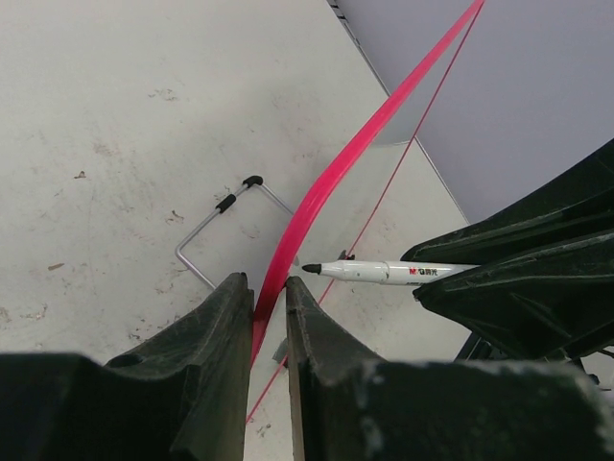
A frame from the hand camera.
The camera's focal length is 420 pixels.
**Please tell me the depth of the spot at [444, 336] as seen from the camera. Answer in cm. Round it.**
64 centimeters

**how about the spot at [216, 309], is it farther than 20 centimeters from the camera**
no

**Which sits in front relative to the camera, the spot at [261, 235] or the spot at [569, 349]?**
the spot at [569, 349]

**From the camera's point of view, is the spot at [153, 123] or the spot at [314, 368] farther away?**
the spot at [153, 123]

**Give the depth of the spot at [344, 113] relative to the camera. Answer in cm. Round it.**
72 centimeters

